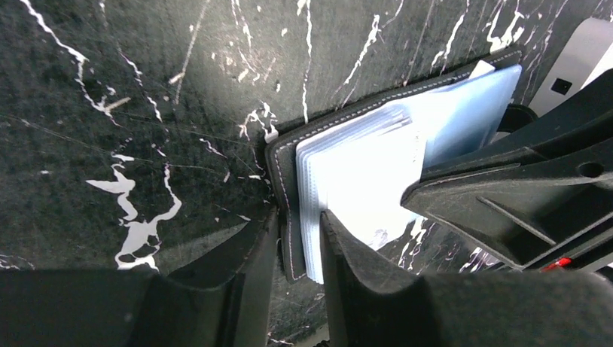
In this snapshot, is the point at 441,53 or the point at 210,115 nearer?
the point at 210,115

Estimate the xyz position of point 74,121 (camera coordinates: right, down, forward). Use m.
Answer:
(-0.065, -0.015, 0.089)

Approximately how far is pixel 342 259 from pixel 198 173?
6.5 centimetres

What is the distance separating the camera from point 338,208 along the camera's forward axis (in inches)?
5.87

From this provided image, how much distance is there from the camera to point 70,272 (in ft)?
0.109

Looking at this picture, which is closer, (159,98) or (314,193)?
(159,98)

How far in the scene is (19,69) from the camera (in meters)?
0.077

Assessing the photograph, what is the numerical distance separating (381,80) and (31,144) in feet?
0.412

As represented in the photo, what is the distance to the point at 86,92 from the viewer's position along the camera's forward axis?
0.087 meters

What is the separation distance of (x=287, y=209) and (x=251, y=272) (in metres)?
0.071

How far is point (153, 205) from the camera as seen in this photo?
11.8cm

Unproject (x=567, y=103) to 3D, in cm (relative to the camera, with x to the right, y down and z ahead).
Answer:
(13.4, -3.6, 16.8)

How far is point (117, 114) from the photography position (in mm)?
94

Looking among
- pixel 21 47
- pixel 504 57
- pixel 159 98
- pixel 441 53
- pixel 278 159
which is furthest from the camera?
pixel 504 57

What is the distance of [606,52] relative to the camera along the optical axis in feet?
0.635

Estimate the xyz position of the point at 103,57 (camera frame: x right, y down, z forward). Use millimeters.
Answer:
(-54, -31, 84)

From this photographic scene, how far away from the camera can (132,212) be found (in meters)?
0.116

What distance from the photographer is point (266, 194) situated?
146 mm

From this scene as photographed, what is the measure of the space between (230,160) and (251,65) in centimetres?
3.7

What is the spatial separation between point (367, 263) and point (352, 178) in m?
0.063

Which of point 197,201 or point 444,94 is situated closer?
point 197,201

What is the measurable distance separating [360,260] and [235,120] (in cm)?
6.5

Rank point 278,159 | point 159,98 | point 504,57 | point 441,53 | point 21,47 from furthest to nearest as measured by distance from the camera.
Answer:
point 504,57, point 441,53, point 278,159, point 159,98, point 21,47
